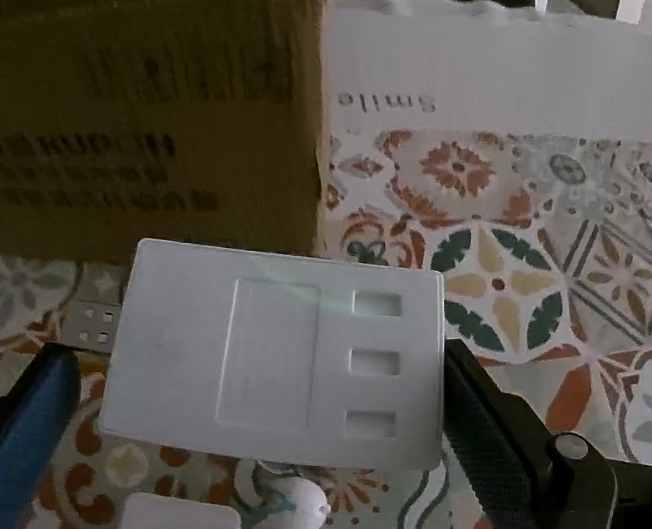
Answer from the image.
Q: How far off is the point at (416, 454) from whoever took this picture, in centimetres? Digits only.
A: 9.9
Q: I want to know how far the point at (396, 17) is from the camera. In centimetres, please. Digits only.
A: 48.7
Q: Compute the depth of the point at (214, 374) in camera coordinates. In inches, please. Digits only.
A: 3.9
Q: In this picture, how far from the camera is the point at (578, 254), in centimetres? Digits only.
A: 27.5
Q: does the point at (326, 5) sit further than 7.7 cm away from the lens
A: yes
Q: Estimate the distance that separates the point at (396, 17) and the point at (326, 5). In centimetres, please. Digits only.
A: 38.7
